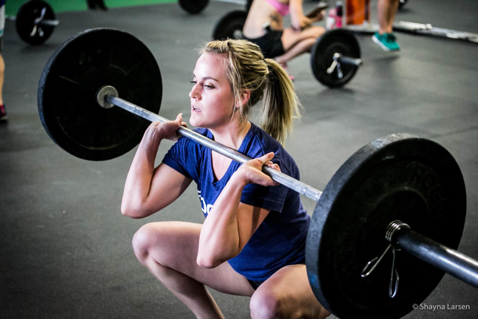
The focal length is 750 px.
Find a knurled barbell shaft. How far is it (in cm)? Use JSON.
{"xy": [219, 147], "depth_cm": 220.6}
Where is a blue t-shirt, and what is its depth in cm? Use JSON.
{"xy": [278, 200], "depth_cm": 217.3}
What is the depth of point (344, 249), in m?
1.91
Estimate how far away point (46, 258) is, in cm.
300.4
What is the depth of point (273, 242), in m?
2.25
